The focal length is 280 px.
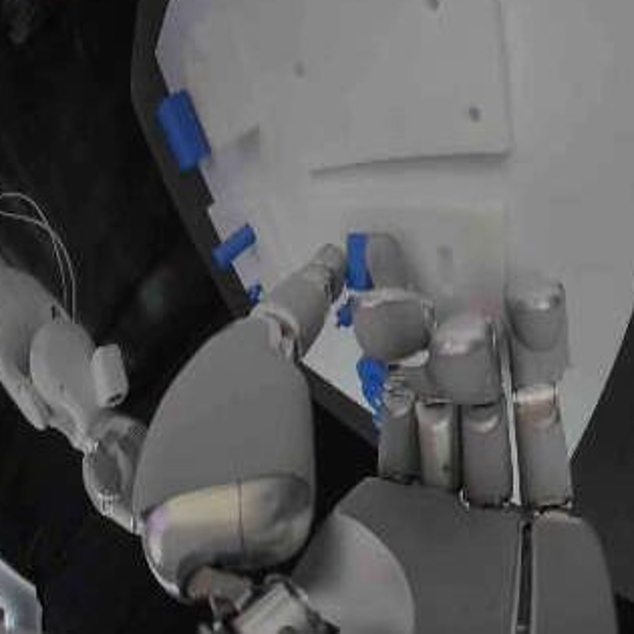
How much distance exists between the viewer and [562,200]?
2.47 inches

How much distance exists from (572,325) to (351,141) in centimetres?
11.5

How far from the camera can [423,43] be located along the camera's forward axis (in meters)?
0.067

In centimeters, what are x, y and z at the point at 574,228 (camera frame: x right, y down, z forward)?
(8.6, -2.6, 6.3)

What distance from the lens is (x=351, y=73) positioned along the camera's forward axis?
94mm

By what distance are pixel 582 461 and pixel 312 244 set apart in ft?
0.703

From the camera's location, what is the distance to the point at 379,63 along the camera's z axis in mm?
83

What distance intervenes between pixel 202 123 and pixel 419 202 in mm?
232

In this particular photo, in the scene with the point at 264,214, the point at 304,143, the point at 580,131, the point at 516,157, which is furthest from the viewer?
the point at 264,214

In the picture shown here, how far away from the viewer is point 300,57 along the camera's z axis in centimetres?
10.7

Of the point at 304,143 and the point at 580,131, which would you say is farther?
the point at 304,143

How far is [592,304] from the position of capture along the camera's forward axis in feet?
0.220

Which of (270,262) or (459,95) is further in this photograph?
(270,262)

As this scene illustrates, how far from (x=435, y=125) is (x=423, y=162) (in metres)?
0.019

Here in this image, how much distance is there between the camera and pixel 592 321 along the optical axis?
0.069 metres

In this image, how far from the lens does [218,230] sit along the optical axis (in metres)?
0.314

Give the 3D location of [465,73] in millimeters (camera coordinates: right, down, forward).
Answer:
(43, -62, 63)
